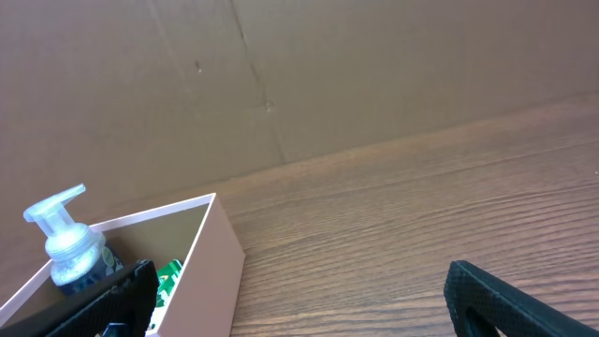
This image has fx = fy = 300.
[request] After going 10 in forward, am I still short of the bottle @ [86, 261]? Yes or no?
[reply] no
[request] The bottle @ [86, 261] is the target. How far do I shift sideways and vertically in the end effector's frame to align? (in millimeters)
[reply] Move the gripper 222 mm left and 150 mm down.
